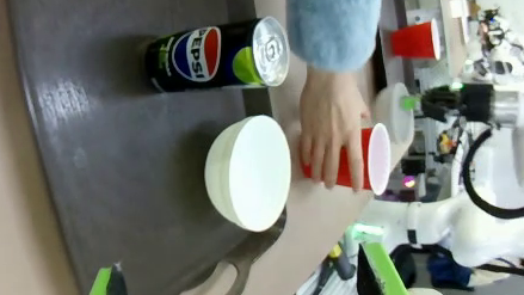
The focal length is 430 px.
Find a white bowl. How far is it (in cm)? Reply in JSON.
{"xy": [250, 172], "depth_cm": 39.8}
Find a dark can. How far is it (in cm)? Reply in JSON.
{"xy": [213, 53], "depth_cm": 31.4}
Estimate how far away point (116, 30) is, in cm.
34.6
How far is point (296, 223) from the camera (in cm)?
58.8
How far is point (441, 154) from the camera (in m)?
2.290
